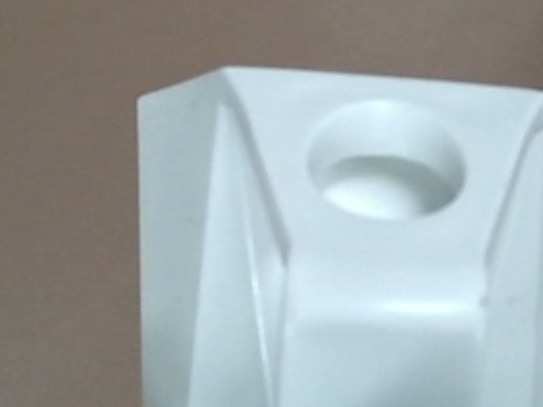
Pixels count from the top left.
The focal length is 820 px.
Query: does the camera sit more than 0.07 meters from the point at [432, 296]
Answer yes or no.
Result: yes
Query: does the camera sit more than 0.2 meters from the point at [110, 229]
Answer yes or no.
Result: yes
Query: does the camera sit more than 0.2 meters from the point at [462, 160]
Answer yes or no.
Result: no
Query: does the camera sit more than 0.05 meters from the point at [504, 154]
Answer yes or no.
Result: yes
Query: does the camera sit more than 0.3 meters from the point at [19, 387]
Answer yes or no.
Result: yes
Query: does the camera sit more than 0.88 meters from the point at [428, 19]
Answer yes or no.
Result: no
Query: Where along the depth axis is the point at [216, 5], counting from the camera (m)? Use a full sentence.
Result: The depth at the point at [216, 5] is 0.513 meters.
Query: Work out how far the point at [462, 160] is from the point at [504, 154]. Use m. Use a full sentence.
Result: The point at [462, 160] and the point at [504, 154] sit about 0.007 meters from each other.
